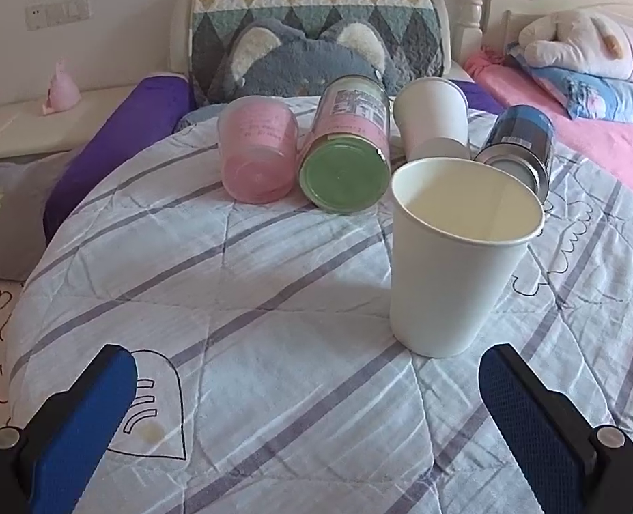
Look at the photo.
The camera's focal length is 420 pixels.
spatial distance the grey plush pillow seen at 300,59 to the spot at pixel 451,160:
773 millimetres
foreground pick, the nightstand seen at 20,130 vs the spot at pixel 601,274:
The spot at pixel 601,274
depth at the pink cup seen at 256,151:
285 millimetres
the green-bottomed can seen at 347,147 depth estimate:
276 millimetres
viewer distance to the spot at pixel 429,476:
164 millimetres
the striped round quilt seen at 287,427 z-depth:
181 millimetres
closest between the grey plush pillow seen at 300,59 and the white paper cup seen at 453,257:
The white paper cup
